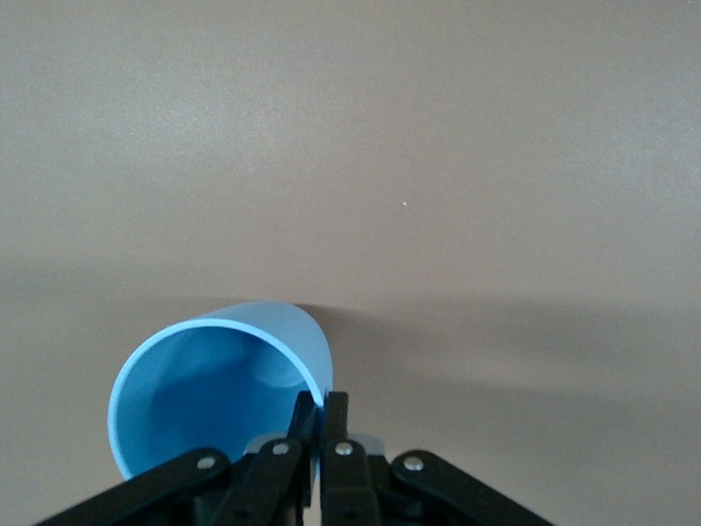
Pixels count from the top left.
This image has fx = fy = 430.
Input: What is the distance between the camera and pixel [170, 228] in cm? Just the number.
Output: 25.8
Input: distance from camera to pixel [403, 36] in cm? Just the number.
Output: 23.6
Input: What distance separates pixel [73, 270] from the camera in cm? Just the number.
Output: 26.5
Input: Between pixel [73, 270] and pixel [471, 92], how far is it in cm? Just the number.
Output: 26.4
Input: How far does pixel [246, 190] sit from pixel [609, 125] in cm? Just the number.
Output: 21.0
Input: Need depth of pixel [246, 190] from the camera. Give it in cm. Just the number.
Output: 25.2
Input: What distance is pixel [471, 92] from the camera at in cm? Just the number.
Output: 23.7
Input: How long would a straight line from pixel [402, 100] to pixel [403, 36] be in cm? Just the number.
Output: 3.4
